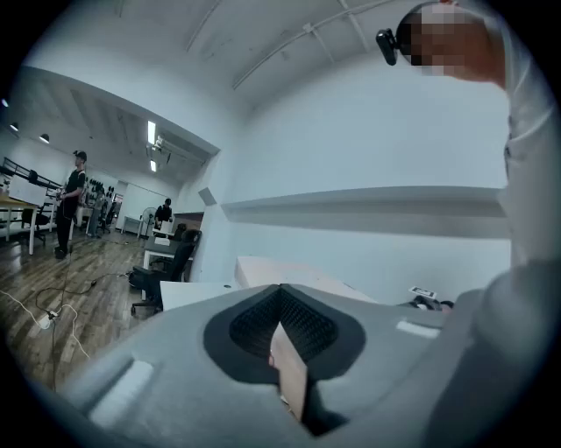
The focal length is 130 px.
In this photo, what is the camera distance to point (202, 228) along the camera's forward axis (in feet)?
4.99

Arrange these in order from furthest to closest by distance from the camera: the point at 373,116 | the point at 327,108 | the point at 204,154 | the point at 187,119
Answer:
the point at 204,154 > the point at 187,119 > the point at 327,108 > the point at 373,116

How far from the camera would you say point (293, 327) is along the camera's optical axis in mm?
87

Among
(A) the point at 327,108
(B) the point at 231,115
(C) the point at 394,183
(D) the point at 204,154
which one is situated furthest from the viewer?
(D) the point at 204,154

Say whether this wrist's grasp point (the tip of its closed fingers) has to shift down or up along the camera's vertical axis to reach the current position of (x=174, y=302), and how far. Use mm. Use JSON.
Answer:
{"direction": "down", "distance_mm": 388}

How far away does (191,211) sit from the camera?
250.2 cm

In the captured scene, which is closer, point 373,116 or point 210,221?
point 373,116

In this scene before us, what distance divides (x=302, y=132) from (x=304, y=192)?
1.688 feet

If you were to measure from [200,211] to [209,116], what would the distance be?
145.1 cm

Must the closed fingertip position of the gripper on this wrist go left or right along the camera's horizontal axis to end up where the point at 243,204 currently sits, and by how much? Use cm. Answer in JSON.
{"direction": "left", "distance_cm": 33.9}

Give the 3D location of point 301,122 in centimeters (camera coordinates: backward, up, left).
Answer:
(-87.9, 77.5, -16.3)

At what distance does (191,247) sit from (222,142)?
1.33 metres

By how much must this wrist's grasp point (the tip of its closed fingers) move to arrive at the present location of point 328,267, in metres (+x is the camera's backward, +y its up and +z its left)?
(-0.546, -0.185, -0.246)

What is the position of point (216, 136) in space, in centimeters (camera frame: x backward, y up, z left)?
(-135.5, 105.8, 78.1)

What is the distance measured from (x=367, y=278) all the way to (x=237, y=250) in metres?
1.08

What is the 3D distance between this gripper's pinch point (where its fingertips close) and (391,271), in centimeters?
61.7

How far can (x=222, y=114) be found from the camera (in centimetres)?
136.5

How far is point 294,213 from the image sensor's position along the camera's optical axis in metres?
0.90

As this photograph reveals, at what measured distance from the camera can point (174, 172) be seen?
14.655 ft

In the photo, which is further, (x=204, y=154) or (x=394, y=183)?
(x=204, y=154)

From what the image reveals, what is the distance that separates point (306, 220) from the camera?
2.704 ft

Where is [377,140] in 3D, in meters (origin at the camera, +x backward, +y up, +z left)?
(-0.484, 0.390, -0.461)

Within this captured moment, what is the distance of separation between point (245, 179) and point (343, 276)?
1.05 meters

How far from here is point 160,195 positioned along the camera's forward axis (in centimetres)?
447.4

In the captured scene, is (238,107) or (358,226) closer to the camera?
(358,226)

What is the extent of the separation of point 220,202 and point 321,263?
1.22 meters

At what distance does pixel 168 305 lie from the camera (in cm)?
49.4
